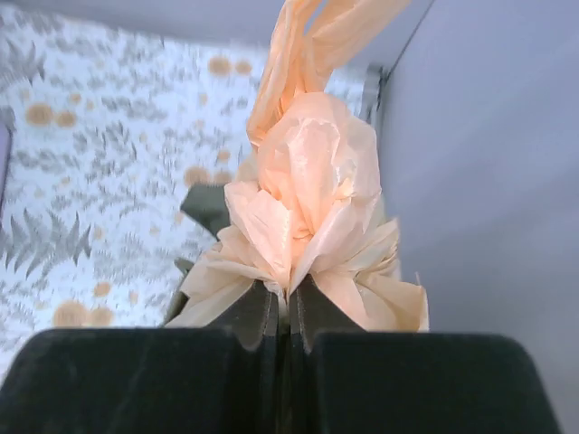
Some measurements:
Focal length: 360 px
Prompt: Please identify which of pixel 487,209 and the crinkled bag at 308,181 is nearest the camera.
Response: The crinkled bag at 308,181.

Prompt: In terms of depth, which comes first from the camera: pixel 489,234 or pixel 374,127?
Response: Pixel 489,234.

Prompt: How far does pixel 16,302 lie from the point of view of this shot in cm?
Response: 48.5 centimetres.

